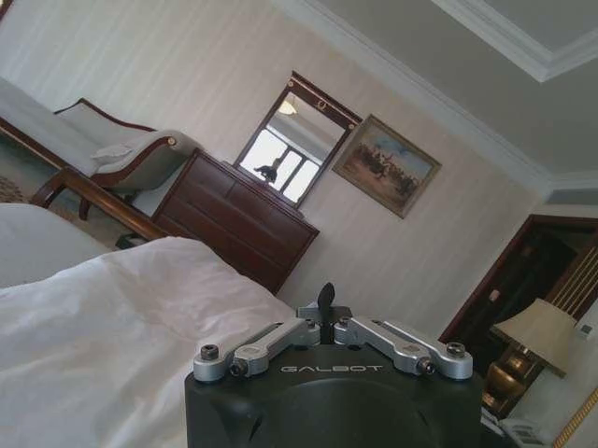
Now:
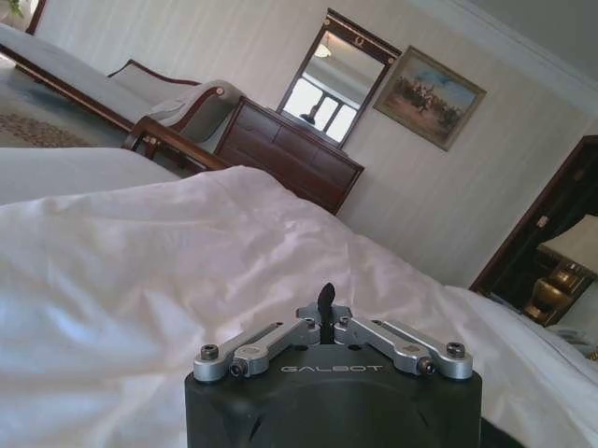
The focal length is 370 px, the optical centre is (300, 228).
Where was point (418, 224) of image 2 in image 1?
[372, 291]
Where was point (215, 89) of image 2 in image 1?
[167, 138]
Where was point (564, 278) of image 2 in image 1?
[518, 364]
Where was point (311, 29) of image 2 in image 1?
[274, 89]
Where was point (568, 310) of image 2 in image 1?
[520, 399]
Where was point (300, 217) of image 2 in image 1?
[227, 307]
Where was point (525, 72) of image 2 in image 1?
[477, 150]
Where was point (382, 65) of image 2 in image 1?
[343, 130]
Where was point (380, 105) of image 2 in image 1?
[339, 168]
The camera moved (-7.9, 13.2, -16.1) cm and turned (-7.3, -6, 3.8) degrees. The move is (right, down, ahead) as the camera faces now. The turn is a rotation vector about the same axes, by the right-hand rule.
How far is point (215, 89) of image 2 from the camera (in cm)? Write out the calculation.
In image 1: (167, 138)
Lens distortion: small
Corrected for the turn = (167, 138) rotated by (7.3, 6, -3.8) degrees = (198, 98)
Shift in x = 198 - 215 = -17 px
Pixels from centre = 198 - 300 = -102 px
Depth = (focal length * move right - pixels from centre * move ahead) / shift = (370 * (-7.9) - (-102) * (-16.1)) / (-17) = (-2923 - 1642.2) / (-17) = -4565.2 / (-17) = 268.5 cm
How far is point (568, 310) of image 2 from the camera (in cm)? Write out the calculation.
In image 1: (520, 399)
Lens distortion: small
Corrected for the turn = (520, 399) rotated by (7.3, 6, -3.8) degrees = (573, 338)
Shift in y = 338 - 310 = 28 px
Pixels from centre = 338 - 228 = 110 px
Depth = (focal length * move down - pixels from centre * move ahead) / shift = (370 * 13.2 - 110 * (-16.1)) / 28 = (4884 - (-1771)) / 28 = 6655 / 28 = 237.7 cm
